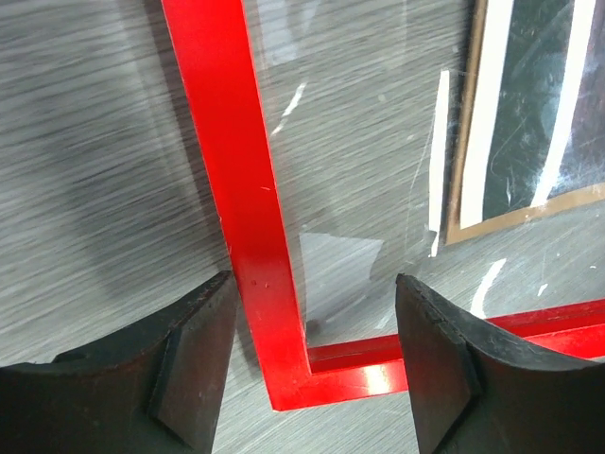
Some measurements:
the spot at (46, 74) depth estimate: 11.6 cm
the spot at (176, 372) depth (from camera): 8.5 cm
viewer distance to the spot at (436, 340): 9.3 cm
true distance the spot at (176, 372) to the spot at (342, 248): 11.2 cm
